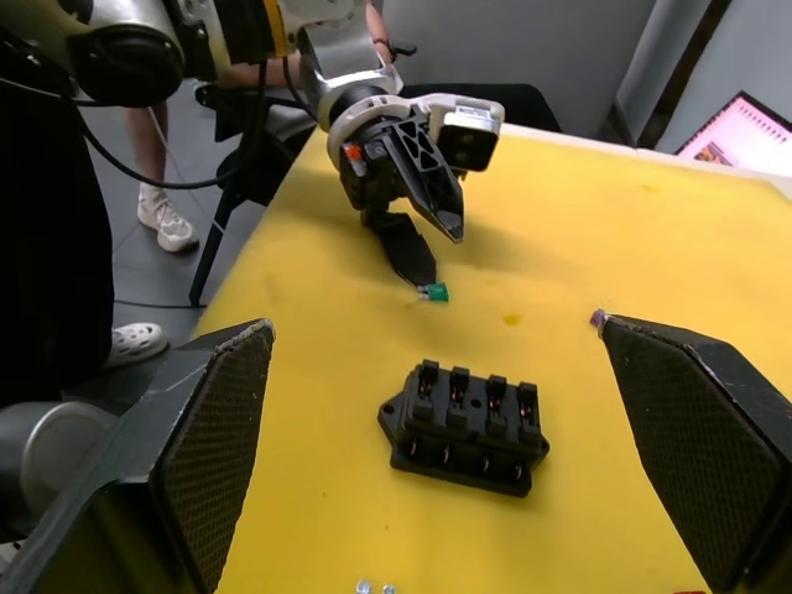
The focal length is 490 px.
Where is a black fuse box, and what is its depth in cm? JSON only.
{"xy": [460, 427], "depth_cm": 21.1}
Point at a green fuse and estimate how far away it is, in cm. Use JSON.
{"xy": [436, 291], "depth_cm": 32.1}
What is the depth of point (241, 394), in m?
0.083
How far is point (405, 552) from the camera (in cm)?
19.3
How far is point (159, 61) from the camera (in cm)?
29.9
